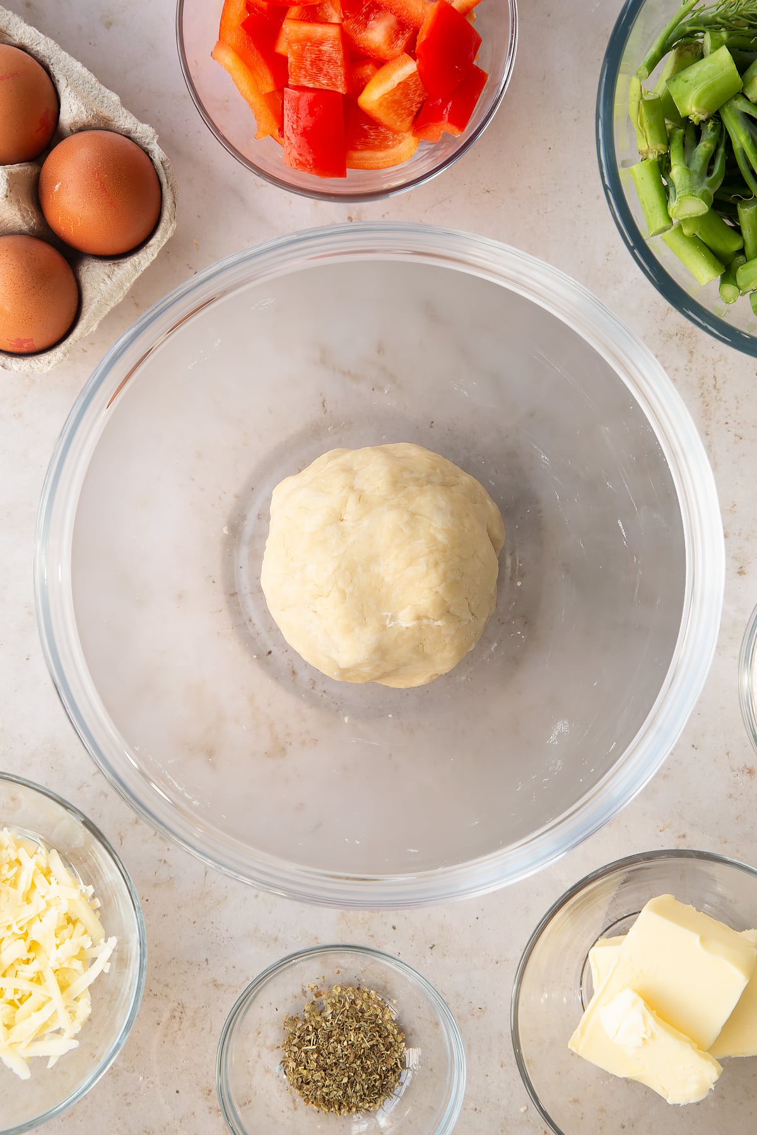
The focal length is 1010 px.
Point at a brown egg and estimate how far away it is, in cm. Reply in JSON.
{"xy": [100, 193], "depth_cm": 33.7}
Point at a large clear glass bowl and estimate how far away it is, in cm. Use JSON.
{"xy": [207, 531], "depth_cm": 37.4}
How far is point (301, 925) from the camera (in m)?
0.387
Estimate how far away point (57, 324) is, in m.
0.348
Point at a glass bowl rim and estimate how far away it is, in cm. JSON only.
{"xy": [670, 442], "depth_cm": 35.1}
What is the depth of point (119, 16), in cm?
36.9
